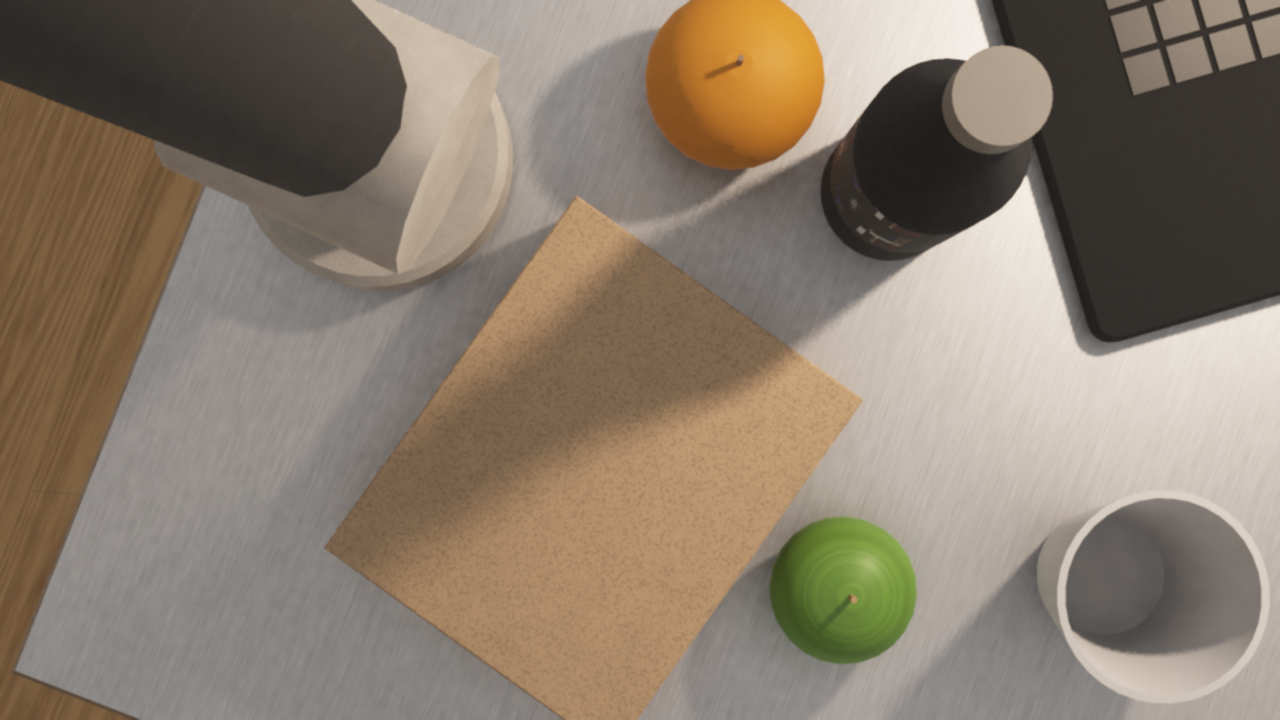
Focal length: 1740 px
Question: How far does the camera sit from the box located at (593,472), in cm? Round it. Return JSON.
Answer: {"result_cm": 69}

Question: What depth would a depth sensor at the camera report for pixel (92,110), in cm? Round it. Return JSON.
Answer: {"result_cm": 37}

Question: please estimate depth for pixel (697,31)
(Unit: cm) Round it. Return JSON.
Answer: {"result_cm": 69}

Question: Please tell me the depth of the cup located at (1156,594) as seen from the camera. (Unit: cm) Round it. Return JSON.
Answer: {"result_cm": 74}

Question: How far away from the viewer does pixel (462,616) sit, in cm? Round it. Return JSON.
Answer: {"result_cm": 69}

Question: the depth at the bottle located at (935,152), in cm? Round it. Return JSON.
Answer: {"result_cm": 57}

